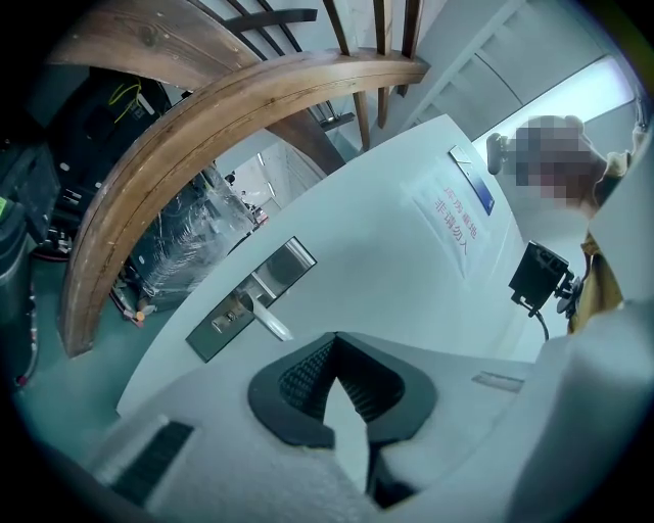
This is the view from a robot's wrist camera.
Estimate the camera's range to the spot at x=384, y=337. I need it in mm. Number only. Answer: 314
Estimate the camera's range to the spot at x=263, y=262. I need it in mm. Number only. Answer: 279
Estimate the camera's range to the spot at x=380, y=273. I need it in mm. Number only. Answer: 325
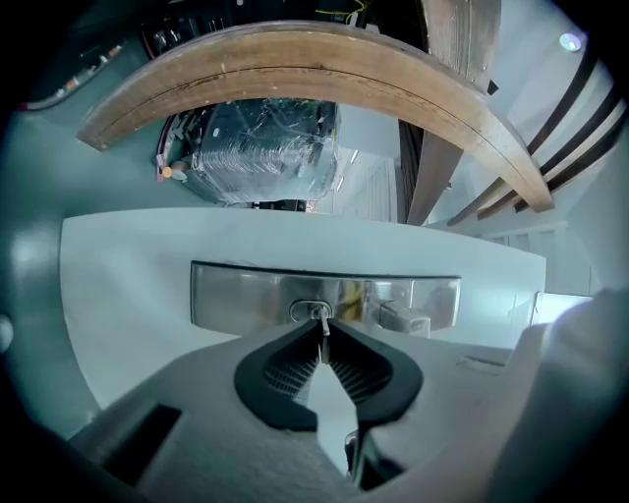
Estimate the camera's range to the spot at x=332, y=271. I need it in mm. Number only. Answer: 135
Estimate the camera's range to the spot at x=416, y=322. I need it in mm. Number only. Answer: 105
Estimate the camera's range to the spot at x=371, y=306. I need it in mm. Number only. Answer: 132
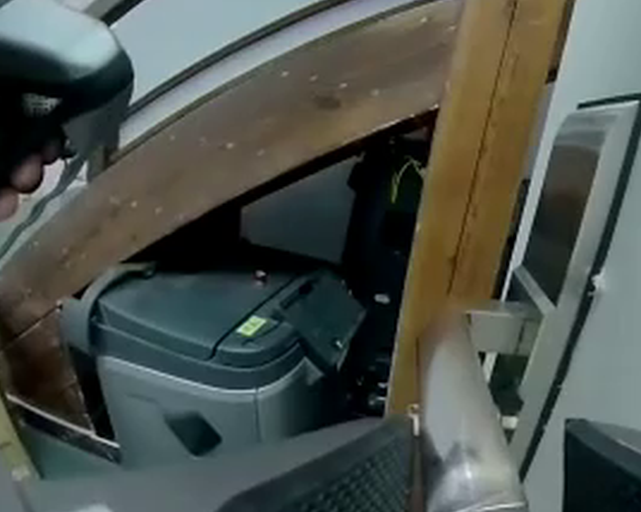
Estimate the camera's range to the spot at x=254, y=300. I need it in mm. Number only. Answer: 870
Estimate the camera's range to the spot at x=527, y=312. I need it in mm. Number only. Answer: 157
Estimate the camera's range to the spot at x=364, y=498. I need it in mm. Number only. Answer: 76
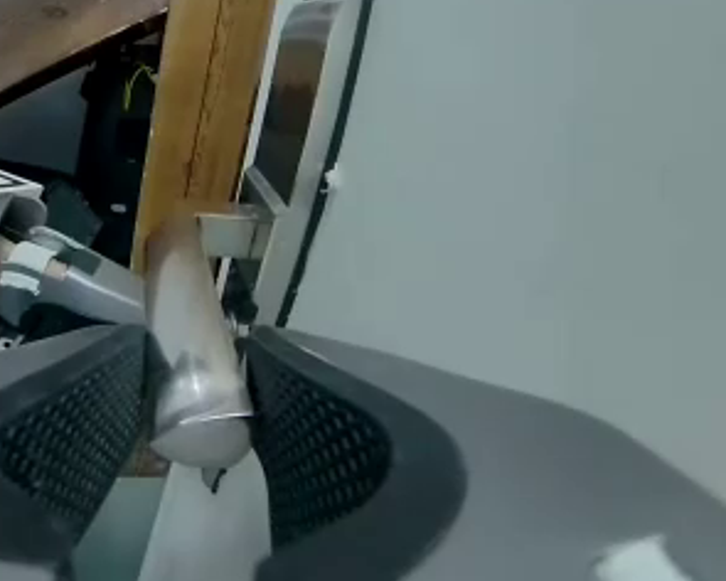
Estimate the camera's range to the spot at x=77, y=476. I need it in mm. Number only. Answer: 78
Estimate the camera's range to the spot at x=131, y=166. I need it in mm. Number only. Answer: 949
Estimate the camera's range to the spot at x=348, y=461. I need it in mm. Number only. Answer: 89
